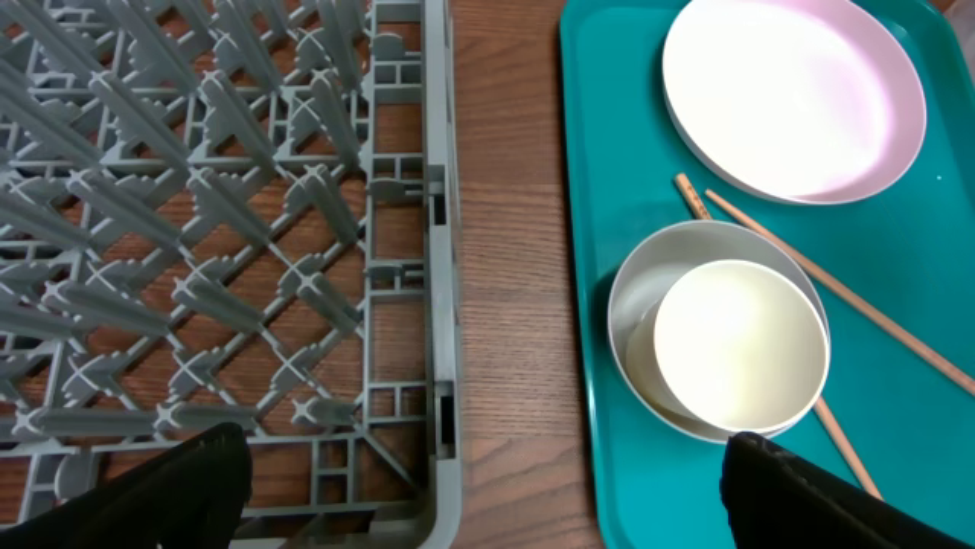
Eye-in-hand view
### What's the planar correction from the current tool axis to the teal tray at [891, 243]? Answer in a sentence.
It's 27 cm to the right and 5 cm down in the gripper's frame.

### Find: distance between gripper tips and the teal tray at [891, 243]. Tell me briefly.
37 cm from the fingertips.

